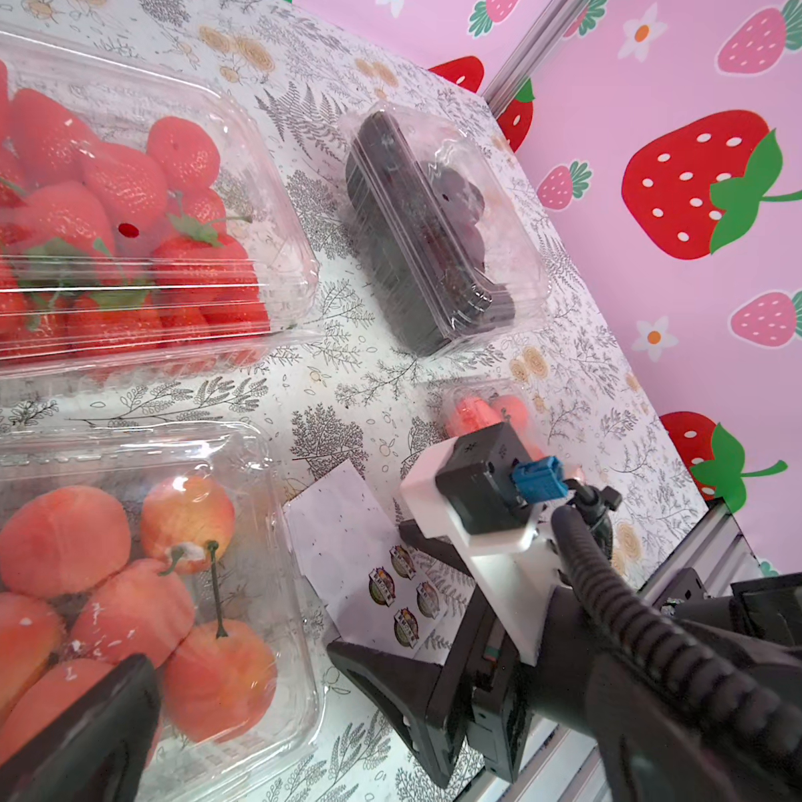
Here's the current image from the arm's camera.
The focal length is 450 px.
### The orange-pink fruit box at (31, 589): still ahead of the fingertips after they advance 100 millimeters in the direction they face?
No.

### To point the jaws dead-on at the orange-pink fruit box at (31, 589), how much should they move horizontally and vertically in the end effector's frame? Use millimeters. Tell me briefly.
It's 127 millimeters to the left and 38 millimeters down.

